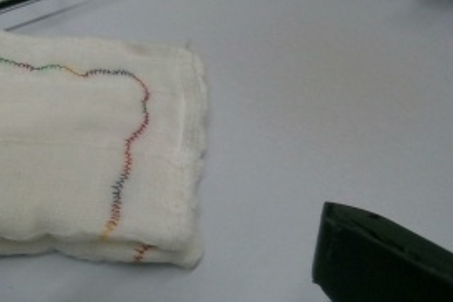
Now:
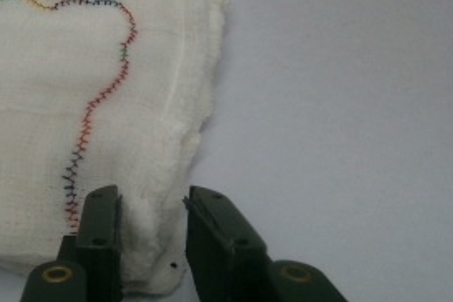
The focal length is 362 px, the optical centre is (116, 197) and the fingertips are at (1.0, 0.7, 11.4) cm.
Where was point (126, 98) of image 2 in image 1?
[152, 137]
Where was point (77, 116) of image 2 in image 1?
[119, 149]
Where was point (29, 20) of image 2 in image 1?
[69, 83]
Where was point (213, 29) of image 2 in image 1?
[202, 91]
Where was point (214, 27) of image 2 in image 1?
[203, 90]
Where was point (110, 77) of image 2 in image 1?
[137, 122]
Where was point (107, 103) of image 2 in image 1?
[138, 140]
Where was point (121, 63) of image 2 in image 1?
[144, 114]
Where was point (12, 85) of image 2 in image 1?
[66, 127]
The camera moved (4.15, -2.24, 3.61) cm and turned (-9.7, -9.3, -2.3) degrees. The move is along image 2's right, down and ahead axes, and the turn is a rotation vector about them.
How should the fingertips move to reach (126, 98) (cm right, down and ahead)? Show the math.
In image 1: (152, 137)
Lens distortion: small
With the camera's turn undone = (152, 137) rotated by (9.7, 9.3, 2.3) degrees = (220, 71)
Disparity in x = 220 - 126 = 94 px
Pixels from centre = 220 - 116 = 104 px
Depth = (focal length · move right - pixels from centre · move ahead) / disparity = (362 · 4.15 - 104 · 3.61) / 94 = (1502.3 - 375.44) / 94 = 1126.86 / 94 = 12.0 cm
Right of the camera = (x - centre x) · depth / focal length = (126 - 116) · 12.0 / 362 = 0.3 cm
Down from the camera = (y - centre y) · depth / focal length = (98 - 197) · 12.0 / 362 = -3.3 cm
Offset = (right, down, depth) - fingertips = (0.3, -3.3, 12.0) - (1.0, 0.7, 11.4) = (-0.7, -4.0, 0.6) cm
Between the fingers? no
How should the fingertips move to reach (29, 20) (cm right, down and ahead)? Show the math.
In image 1: (69, 83)
Lens distortion: small
With the camera's turn undone = (69, 83) rotated by (9.7, 9.3, 2.3) degrees = (133, 11)
Disparity in x = 133 - 29 = 104 px
Pixels from centre = 133 - 116 = 17 px
Depth = (focal length · move right - pixels from centre · move ahead) / disparity = (362 · 4.15 - 17 · 3.61) / 104 = (1502.3 - 61.37) / 104 = 1440.93 / 104 = 13.9 cm
Right of the camera = (x - centre x) · depth / focal length = (29 - 116) · 13.9 / 362 = -3.3 cm
Down from the camera = (y - centre y) · depth / focal length = (20 - 197) · 13.9 / 362 = -6.8 cm
Offset = (right, down, depth) - fingertips = (-3.3, -6.8, 13.9) - (1.0, 0.7, 11.4) = (-4.3, -7.5, 2.5) cm
Between the fingers? no
